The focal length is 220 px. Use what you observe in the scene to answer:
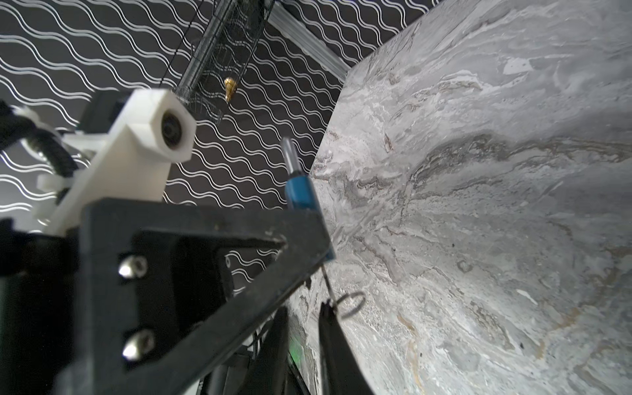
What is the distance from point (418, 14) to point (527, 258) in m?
0.553

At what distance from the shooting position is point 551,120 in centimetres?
21.7

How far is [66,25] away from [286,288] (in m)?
0.738

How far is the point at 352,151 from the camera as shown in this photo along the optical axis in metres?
0.506

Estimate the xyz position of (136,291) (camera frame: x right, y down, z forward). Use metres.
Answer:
(-0.051, 0.028, 0.067)

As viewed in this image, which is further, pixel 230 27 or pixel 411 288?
pixel 230 27

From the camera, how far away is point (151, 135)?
113 millimetres

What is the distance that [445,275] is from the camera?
0.243 metres

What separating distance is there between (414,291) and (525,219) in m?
0.129

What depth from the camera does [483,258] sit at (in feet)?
0.724

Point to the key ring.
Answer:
(352, 303)

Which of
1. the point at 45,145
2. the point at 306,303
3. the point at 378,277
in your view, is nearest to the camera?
the point at 45,145

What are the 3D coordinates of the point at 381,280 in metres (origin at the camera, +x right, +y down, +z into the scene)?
(0.107, 0.116, 0.310)

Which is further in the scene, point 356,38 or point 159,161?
point 356,38

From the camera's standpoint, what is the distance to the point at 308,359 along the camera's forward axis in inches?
14.60

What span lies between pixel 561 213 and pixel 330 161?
16.85 inches

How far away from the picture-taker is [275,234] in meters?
0.079

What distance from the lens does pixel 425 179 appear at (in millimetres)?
312
